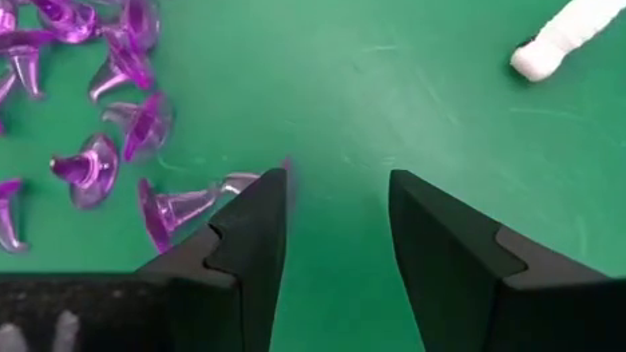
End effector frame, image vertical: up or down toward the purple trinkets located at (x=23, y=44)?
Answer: Up.
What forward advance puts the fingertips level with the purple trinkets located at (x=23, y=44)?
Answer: 5.0 cm.
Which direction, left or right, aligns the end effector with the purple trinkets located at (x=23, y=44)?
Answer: Left.
